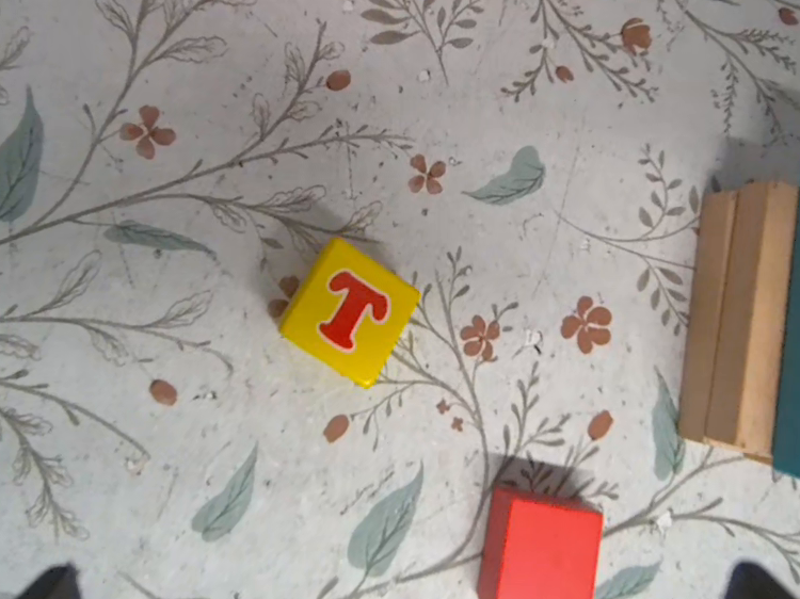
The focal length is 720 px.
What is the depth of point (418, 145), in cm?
22.6
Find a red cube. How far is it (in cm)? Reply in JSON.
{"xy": [540, 557], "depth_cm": 20.3}
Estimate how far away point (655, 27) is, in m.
0.249
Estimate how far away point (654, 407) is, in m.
0.232
